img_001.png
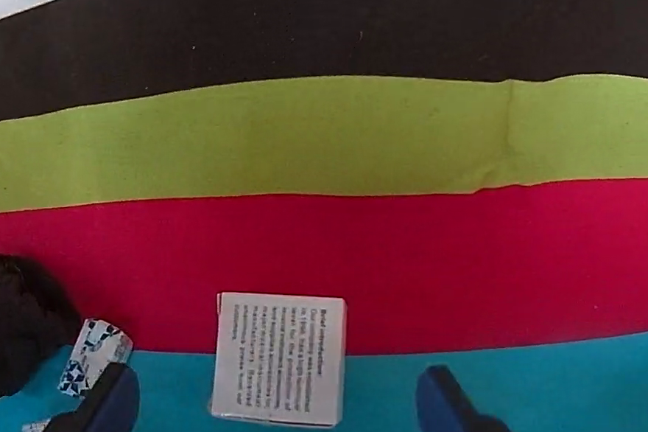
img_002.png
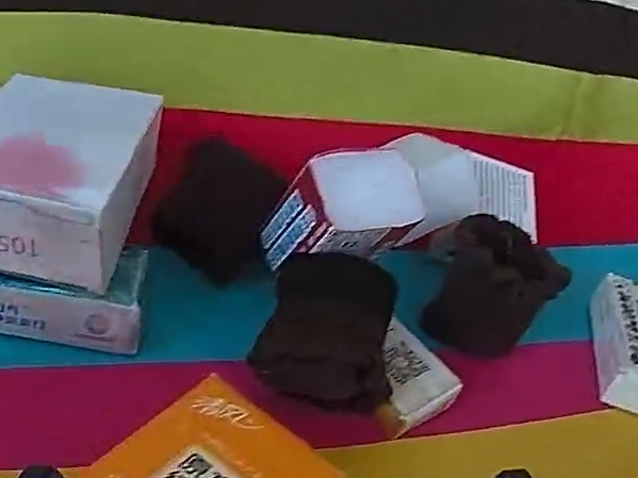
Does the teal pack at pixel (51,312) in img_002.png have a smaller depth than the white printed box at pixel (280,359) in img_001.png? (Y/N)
N
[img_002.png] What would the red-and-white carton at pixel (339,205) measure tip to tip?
approximately 0.055 meters
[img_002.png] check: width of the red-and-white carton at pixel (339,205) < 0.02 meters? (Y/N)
N
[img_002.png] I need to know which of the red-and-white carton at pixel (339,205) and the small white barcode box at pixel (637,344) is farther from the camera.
the small white barcode box
